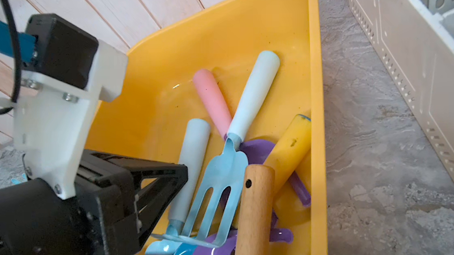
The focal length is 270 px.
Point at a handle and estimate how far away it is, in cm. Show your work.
Pixel: (267, 66)
Edges: (235, 135), (273, 52)
Apparent span = √((273 − 235)² + (135 − 52)²) = 91 px
True span ≈ 9.7 cm
Depth = focal length × true span / apparent span = 270 × 9.7 / 91 = 28.8 cm
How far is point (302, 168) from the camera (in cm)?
23.6
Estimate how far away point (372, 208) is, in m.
0.20
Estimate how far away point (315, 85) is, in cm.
17.9
